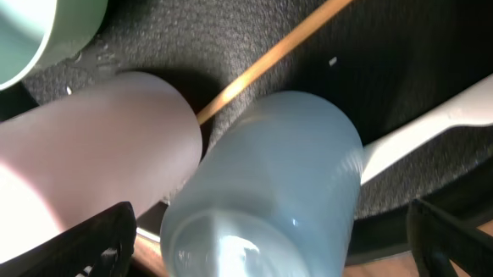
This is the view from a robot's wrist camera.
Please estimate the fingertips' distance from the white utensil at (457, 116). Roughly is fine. 109mm
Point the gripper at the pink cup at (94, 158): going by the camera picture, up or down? Up
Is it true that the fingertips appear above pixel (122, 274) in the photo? Yes
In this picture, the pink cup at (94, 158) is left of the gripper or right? Left
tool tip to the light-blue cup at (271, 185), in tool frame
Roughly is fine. 1mm to the right, then 17mm up, then 0mm back
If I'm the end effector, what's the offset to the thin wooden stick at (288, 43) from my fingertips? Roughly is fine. 10mm to the right, then 50mm up, then 71mm forward
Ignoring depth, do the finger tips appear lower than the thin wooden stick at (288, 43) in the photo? Yes
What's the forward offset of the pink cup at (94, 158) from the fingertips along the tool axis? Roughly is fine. 16mm
